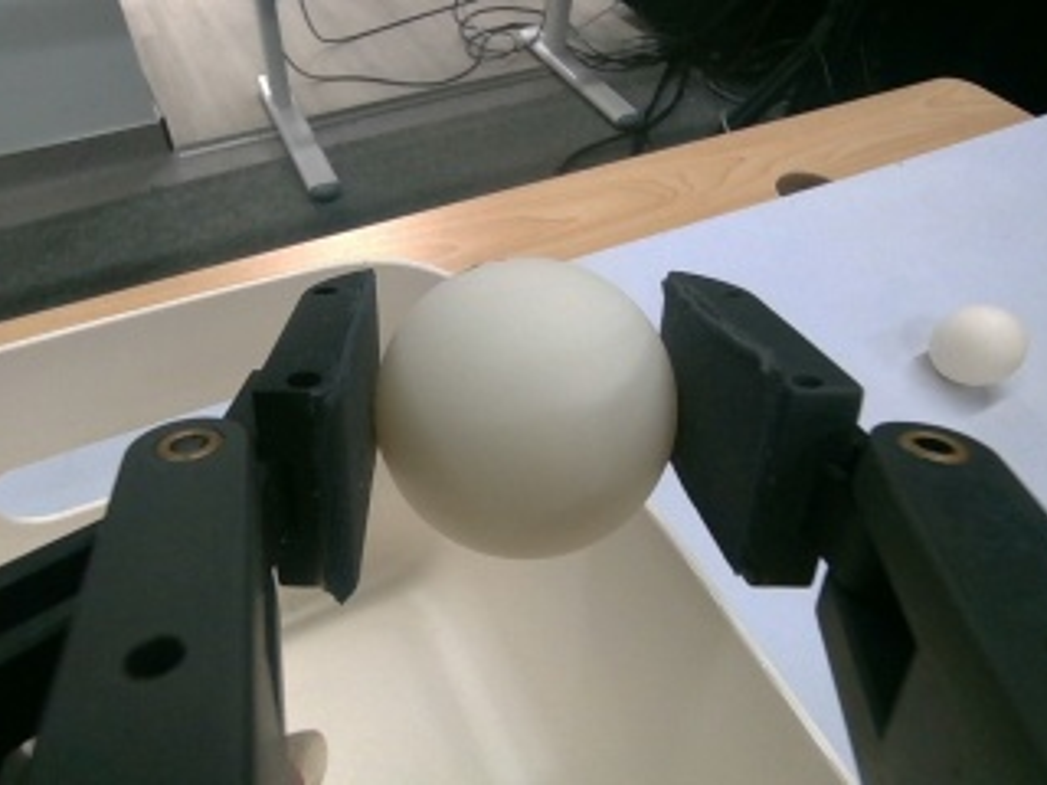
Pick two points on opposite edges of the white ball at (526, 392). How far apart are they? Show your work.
Physical size ≈ 4.8 cm
Opposite edges: (526, 260), (526, 557)
Size in pixels = 557 − 260 = 297 px
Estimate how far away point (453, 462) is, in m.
0.102
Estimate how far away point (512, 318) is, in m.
0.108
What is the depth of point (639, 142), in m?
1.735
